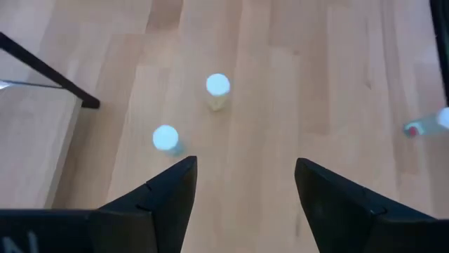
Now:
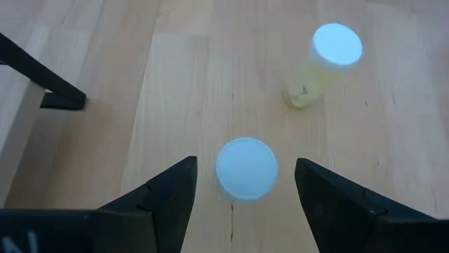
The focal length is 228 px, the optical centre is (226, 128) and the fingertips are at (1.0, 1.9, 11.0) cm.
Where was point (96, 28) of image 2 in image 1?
[105, 59]
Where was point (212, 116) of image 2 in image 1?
[168, 115]
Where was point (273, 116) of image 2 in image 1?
[201, 115]
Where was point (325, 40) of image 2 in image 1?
[211, 83]
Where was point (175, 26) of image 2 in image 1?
[150, 61]
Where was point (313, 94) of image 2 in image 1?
[218, 105]
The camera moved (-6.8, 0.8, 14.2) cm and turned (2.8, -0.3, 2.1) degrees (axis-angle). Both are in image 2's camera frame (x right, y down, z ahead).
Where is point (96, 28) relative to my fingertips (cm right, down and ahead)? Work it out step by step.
Match in image 1: (105, 59)
Lens distortion: small
Without the rotation = (105, 59) rotated by (-2.8, 0.3, -2.1) degrees = (106, 76)
Shift in y = 76 - 28 = 48 px
Pixels from centre = 76 - 128 = -52 px
Depth = (focal length * move down - pixels from centre * move ahead) / shift = (228 * 0.8 - (-52) * 14.2) / 48 = (182.4 - (-738.4)) / 48 = 920.8 / 48 = 19.2 cm
Right of the camera ~ -11.1 cm
Down from the camera ~ -8.5 cm
From the fingertips = (right, down, depth) - fingertips = (-11.1, -8.5, 19.2) - (1.0, 1.9, 11.0) = (-12.1, -10.4, 8.2) cm
Would the fingertips close on that exact spot? no
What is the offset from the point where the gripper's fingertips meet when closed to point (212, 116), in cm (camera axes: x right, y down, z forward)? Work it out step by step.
Match in image 1: (168, 115)
Lens distortion: small
Without the rotation = (168, 115) rotated by (-2.8, 0.3, -2.1) degrees = (169, 128)
Shift in x = 169 - 212 = -43 px
Pixels from centre = 169 - 226 = -57 px
Depth = (focal length * move right - pixels from centre * move ahead) / shift = (228 * (-6.8) - (-57) * 14.2) / (-43) = (-1550.4 - (-809.4)) / (-43) = -741 / (-43) = 17.2 cm
Right of the camera = (x - centre x) * depth / focal length = (212 - 226) * 17.2 / 228 = -1.1 cm
Down from the camera = (y - centre y) * depth / focal length = (116 - 128) * 17.2 / 228 = -0.9 cm
From the fingertips = (right, down, depth) - fingertips = (-1.1, -0.9, 17.2) - (1.0, 1.9, 11.0) = (-2.1, -2.8, 6.2) cm
Would the fingertips close on that exact spot? no
